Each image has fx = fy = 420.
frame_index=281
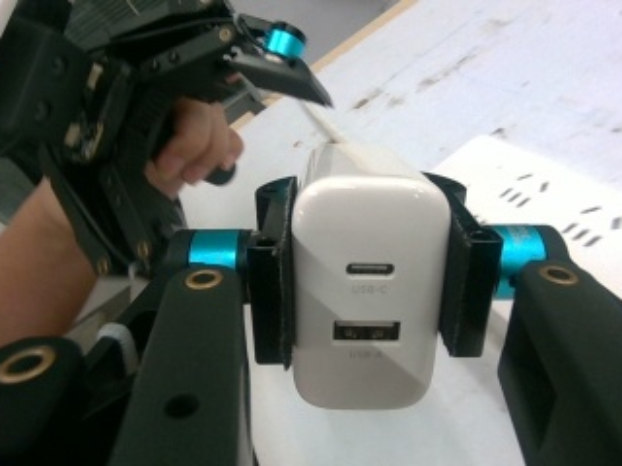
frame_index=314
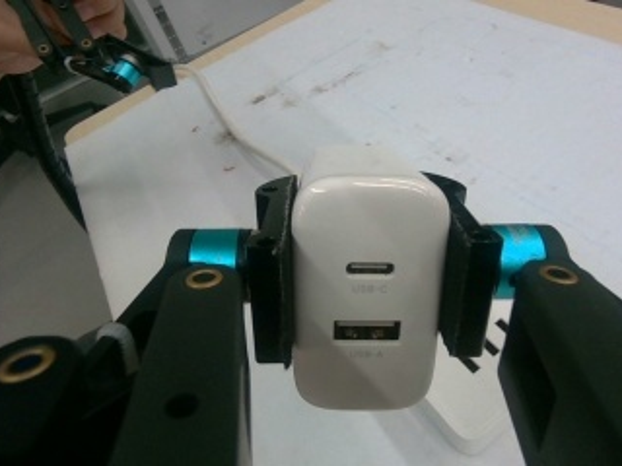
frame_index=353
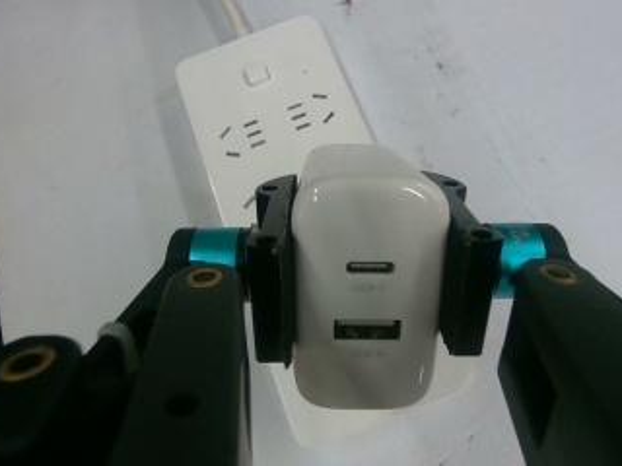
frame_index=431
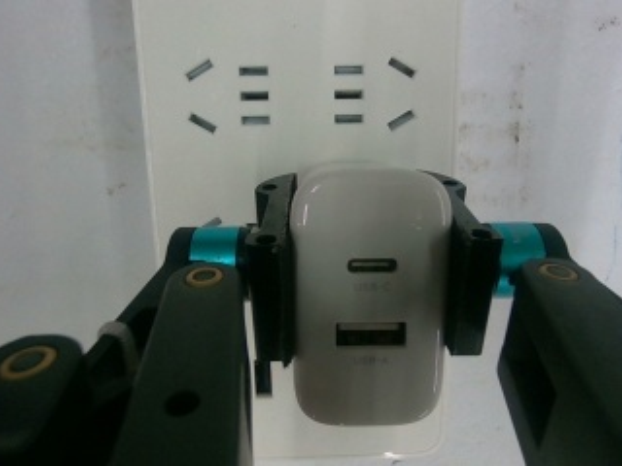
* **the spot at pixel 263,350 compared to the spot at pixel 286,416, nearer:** spot at pixel 263,350
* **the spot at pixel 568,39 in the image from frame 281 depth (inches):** 13.5
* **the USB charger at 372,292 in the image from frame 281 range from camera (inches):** 3.7
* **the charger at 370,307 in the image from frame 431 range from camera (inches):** 3.7
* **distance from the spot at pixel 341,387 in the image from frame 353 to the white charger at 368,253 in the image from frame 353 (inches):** 1.4
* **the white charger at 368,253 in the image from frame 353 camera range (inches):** 3.6
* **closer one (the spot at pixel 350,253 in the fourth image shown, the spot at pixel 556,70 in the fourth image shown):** spot at pixel 350,253 in the fourth image shown
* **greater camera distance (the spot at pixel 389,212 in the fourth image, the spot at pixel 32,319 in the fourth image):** spot at pixel 32,319 in the fourth image
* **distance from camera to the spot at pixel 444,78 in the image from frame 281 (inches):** 15.6
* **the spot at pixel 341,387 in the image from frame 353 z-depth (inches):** 4.0
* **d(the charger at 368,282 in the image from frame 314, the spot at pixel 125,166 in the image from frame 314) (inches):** 17.4
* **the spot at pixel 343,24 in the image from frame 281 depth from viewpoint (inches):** 73.5
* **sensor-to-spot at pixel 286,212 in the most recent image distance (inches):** 3.7
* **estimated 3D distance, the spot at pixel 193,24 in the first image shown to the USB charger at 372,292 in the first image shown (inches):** 6.3
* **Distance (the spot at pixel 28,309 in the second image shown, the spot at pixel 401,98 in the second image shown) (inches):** 57.1
